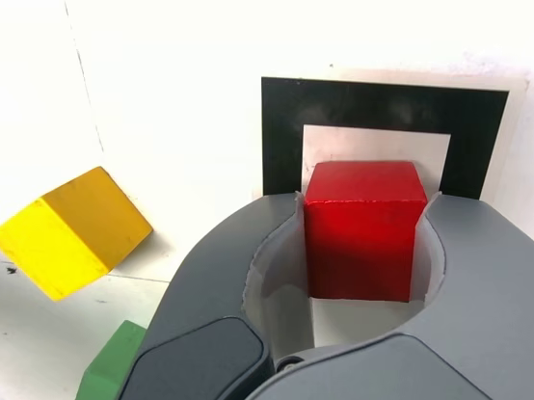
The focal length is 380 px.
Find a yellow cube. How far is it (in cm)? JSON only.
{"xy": [70, 236], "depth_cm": 15.5}
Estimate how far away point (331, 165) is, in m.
0.154
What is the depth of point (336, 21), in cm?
14.0
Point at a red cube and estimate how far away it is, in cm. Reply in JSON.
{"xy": [363, 206], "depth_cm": 11.7}
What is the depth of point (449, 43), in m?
0.139
